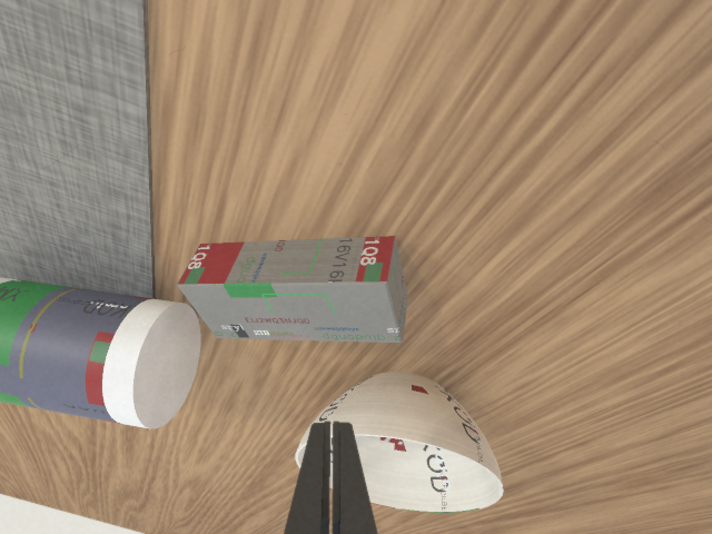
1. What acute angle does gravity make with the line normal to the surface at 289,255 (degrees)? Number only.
90
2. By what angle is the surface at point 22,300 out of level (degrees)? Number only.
80
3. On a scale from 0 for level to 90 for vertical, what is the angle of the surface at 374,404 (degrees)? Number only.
65
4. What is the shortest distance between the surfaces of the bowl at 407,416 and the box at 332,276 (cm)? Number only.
4.4
